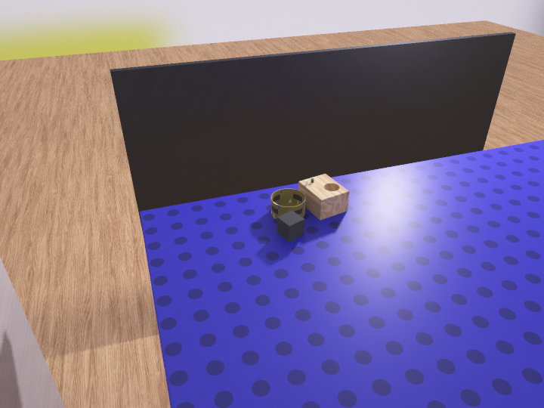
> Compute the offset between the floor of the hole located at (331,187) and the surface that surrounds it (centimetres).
1.2
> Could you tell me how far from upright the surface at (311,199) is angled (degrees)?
0
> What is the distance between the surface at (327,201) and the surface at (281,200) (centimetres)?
10.0
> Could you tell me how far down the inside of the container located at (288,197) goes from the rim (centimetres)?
3.1
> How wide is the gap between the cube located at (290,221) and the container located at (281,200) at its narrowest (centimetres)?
1.1
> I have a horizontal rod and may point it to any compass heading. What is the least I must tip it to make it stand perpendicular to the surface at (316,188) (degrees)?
90
